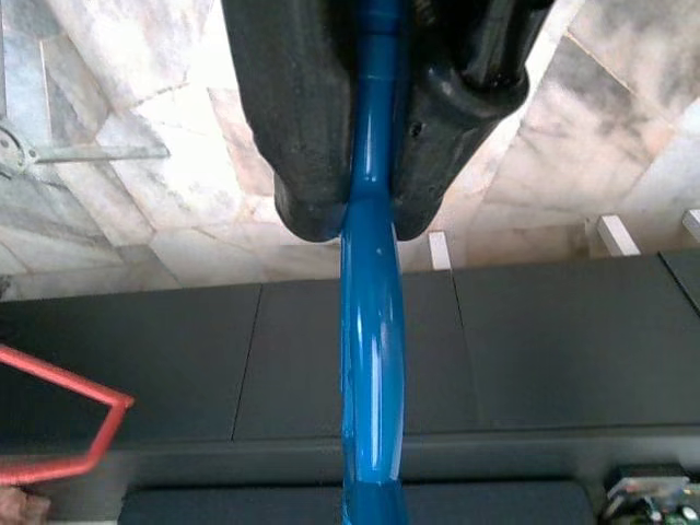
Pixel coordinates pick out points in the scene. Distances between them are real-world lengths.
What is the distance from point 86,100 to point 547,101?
0.884 meters

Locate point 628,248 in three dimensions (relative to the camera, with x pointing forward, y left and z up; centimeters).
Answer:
(88.5, -56.6, 3.8)

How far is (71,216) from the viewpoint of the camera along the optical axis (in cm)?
105.7

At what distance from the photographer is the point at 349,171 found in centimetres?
7.3

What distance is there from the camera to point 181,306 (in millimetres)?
864

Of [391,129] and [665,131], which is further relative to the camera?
[665,131]

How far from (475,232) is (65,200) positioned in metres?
0.975

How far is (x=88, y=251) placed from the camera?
1140 mm

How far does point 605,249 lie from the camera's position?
103.8cm

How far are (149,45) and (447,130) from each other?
886 mm

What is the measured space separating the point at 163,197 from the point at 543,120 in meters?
0.827

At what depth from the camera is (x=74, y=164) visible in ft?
3.122

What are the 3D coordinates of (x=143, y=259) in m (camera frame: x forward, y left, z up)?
(1.150, 0.544, 0.020)

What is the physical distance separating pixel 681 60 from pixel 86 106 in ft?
3.650

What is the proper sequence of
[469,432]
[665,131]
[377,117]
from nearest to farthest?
[377,117] → [469,432] → [665,131]

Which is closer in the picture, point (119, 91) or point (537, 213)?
point (119, 91)

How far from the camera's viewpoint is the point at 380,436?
75 millimetres

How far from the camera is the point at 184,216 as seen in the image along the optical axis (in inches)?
40.87

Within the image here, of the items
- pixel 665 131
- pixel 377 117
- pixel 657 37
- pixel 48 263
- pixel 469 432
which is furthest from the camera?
pixel 48 263

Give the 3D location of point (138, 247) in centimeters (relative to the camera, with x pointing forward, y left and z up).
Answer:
(112.0, 54.4, 5.0)

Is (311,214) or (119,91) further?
(119,91)

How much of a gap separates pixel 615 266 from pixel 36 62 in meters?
1.121

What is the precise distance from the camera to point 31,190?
39.78 inches
